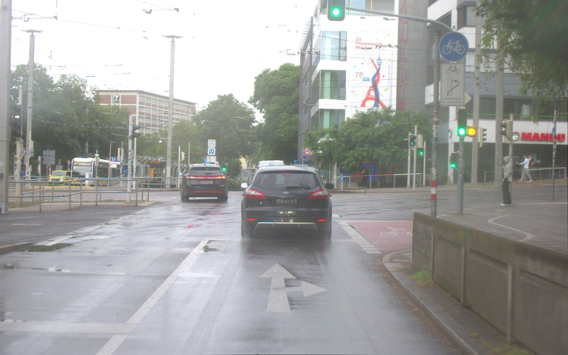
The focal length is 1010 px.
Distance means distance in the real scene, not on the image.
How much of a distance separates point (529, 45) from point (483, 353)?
7852 millimetres

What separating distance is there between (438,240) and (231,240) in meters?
7.20

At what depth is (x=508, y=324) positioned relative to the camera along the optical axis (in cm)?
850

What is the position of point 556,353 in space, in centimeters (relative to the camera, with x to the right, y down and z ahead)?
(188, 122, 696)

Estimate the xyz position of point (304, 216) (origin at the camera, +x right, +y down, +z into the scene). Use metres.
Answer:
(0.43, 0.80, 19.06)

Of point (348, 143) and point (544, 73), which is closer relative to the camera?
point (544, 73)

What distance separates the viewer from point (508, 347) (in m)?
7.57

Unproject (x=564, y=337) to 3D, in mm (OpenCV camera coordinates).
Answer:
(1875, 1078, 6744)

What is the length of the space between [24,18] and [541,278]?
2402cm

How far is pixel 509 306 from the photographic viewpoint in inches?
329

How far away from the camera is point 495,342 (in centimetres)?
793

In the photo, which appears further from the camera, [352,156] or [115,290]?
[352,156]

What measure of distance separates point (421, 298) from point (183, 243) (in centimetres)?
773

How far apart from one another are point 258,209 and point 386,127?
2190 inches

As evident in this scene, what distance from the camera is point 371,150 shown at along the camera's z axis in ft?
240

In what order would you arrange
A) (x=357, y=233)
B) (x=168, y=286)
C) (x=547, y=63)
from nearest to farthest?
(x=168, y=286) < (x=547, y=63) < (x=357, y=233)

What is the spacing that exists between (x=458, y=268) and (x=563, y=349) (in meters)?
4.24

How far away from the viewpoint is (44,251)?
15.8m

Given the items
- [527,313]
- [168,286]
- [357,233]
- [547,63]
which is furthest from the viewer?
[357,233]

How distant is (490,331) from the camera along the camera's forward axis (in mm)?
8418

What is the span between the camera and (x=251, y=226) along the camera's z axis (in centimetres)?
1923

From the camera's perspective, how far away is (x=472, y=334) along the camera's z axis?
846 centimetres

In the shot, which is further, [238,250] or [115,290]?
[238,250]
